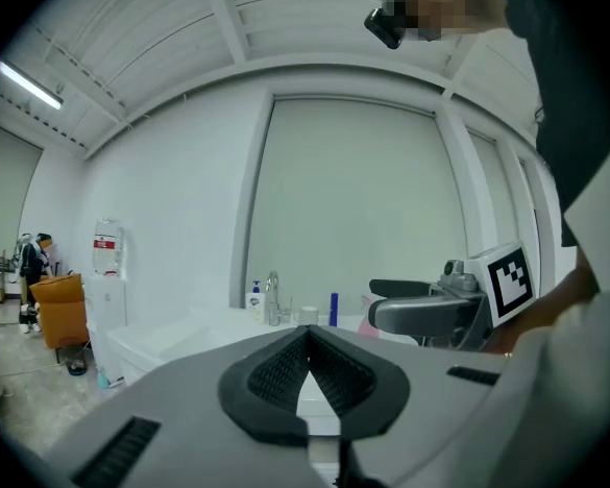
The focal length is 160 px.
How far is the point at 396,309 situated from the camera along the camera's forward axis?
0.104 m

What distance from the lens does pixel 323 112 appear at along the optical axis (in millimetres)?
1050

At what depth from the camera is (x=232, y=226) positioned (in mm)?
789

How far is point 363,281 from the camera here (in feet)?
2.835

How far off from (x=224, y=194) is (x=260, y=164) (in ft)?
1.212

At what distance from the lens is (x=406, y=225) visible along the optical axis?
88.9cm

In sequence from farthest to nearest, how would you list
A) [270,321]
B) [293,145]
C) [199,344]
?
[293,145] > [270,321] > [199,344]

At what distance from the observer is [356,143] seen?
989mm

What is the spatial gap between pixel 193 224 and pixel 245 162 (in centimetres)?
48.3

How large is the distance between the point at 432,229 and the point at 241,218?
1.201m

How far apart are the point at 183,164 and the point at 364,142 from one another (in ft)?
4.324

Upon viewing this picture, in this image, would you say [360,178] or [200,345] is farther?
[360,178]

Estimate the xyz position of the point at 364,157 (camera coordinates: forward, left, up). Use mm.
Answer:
(969, -410, 594)

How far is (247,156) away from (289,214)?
1.435 feet

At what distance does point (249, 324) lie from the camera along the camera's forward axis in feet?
2.098

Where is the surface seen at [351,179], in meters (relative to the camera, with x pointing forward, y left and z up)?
(0.951, -0.303, 0.414)

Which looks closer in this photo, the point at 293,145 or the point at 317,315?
the point at 317,315

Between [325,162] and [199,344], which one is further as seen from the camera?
[325,162]

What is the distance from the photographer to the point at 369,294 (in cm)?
85.1

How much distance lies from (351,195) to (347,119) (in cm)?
68.6

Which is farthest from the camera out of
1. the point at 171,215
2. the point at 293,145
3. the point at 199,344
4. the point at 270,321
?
the point at 293,145

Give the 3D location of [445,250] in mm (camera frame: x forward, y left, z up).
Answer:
(849, -943, -45)

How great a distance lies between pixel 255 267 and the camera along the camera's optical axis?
91.3 centimetres
